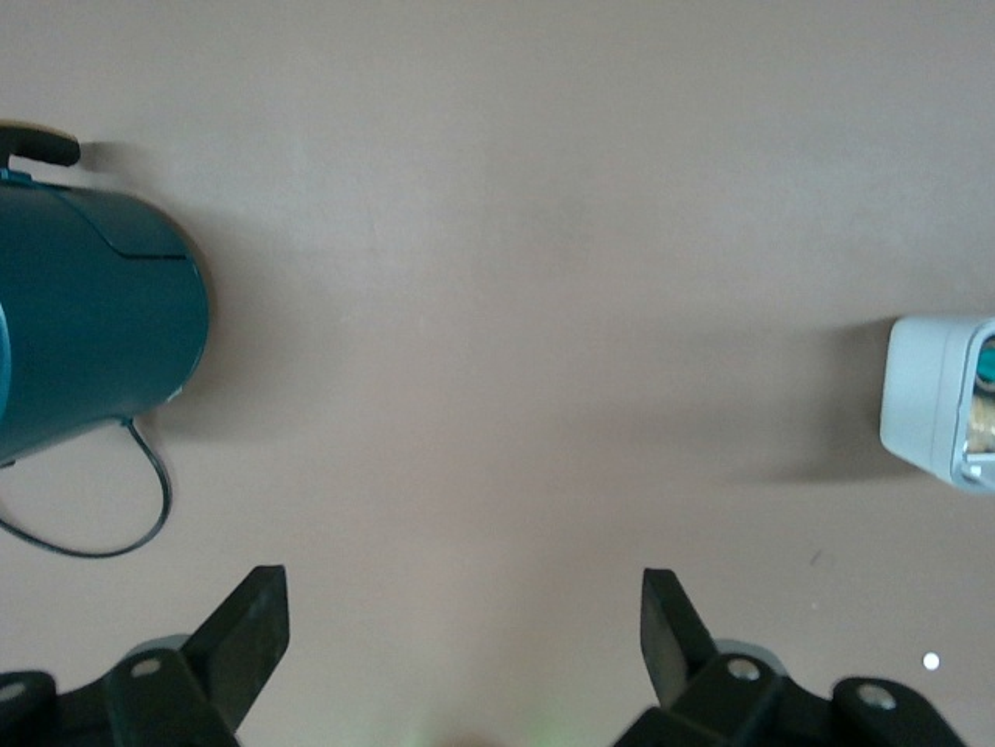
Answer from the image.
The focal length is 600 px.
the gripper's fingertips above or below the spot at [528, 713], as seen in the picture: above
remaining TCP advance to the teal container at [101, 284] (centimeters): 30.2
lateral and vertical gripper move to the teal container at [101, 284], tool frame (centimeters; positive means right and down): -29.6, -10.9
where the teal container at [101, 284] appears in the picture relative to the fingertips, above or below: above
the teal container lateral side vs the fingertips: left
